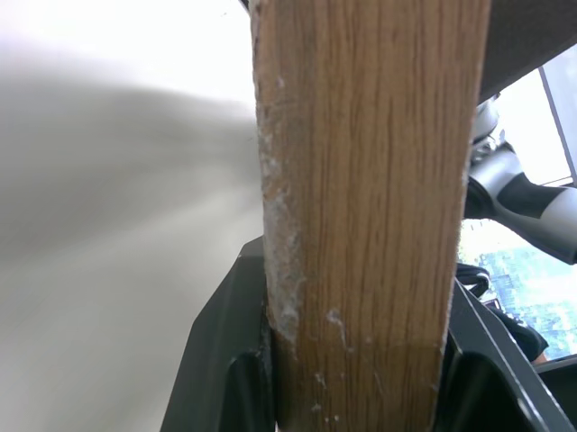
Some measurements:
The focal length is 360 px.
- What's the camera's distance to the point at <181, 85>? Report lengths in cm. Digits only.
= 20.3
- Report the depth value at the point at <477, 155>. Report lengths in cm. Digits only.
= 32.6
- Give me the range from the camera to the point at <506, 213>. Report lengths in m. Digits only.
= 0.346
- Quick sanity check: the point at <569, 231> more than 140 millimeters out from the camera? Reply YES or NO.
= YES.
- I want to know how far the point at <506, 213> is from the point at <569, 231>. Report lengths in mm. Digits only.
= 52
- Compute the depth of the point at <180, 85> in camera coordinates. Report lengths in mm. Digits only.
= 202
